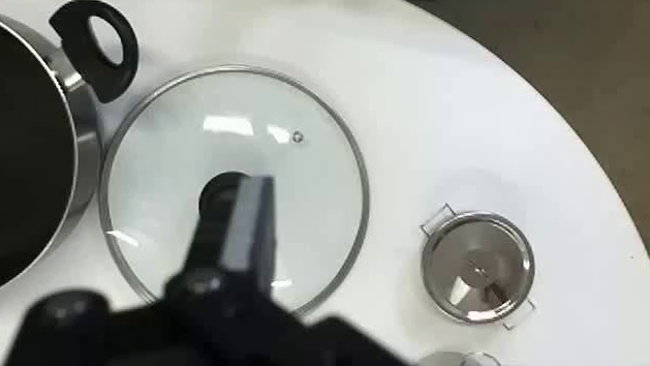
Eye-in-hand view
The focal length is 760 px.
Would a ruler show the lid at (475,249) as wider than 200 mm? Reply YES or NO.
NO

Find the depth of the lid at (475,249). Measure in millimetres.
648 mm

